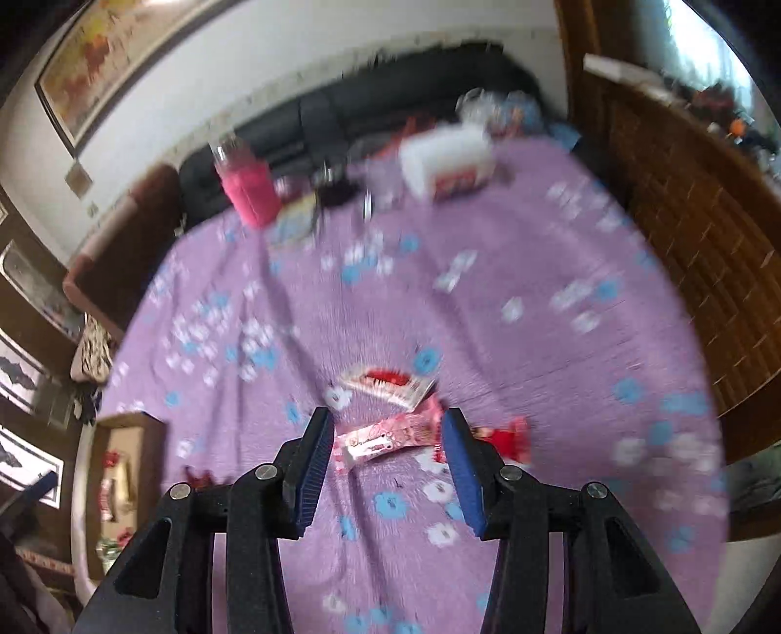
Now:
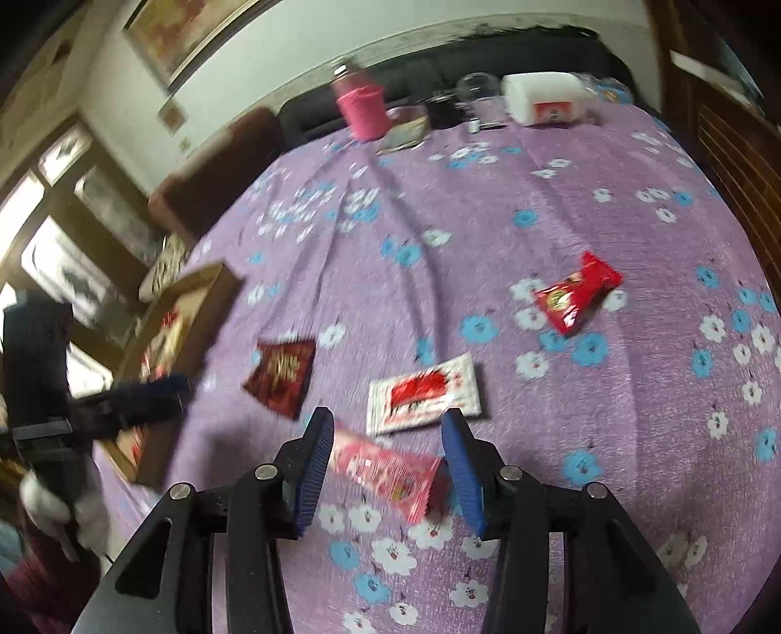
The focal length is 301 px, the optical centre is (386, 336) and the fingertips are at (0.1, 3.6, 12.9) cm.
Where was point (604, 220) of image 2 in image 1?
[514, 348]
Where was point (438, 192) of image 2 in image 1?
[333, 325]
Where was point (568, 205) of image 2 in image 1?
[475, 332]
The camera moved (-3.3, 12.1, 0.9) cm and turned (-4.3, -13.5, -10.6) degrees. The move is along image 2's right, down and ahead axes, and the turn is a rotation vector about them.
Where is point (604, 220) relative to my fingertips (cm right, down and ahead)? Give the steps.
Match in image 1: (514, 348)
Lens distortion: too large to triangulate
Depth by eye ~ 19.8 cm
Right of the camera ~ 19.2 cm
Down from the camera ~ -10.3 cm
Offset = (right, down, depth) - fingertips = (19.2, -10.3, 19.8) - (0.1, 3.6, 12.9) = (19.1, -13.9, 6.9) cm
Between the fingers? no
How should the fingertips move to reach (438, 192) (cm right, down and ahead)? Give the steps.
Match in image 1: (333, 325)
Lens distortion: too large to triangulate
Depth by eye ~ 30.3 cm
Right of the camera ~ 5.8 cm
Down from the camera ~ -16.0 cm
Offset = (right, down, depth) - fingertips = (5.8, -16.0, 30.3) - (0.1, 3.6, 12.9) = (5.7, -19.6, 17.4) cm
Between the fingers? no
